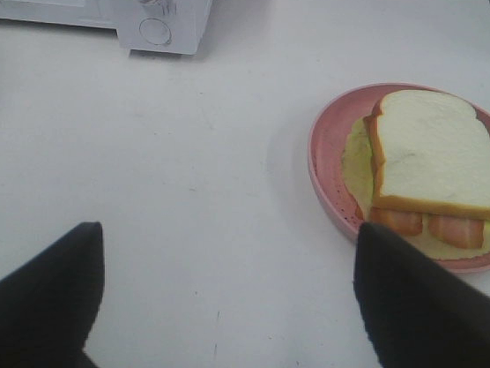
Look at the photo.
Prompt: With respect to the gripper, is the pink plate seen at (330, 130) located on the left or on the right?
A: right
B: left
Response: A

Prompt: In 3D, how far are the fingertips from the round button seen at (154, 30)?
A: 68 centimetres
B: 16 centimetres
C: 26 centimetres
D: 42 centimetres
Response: D

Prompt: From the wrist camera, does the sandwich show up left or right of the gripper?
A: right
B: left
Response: A

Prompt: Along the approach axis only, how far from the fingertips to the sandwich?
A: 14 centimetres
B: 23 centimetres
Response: B

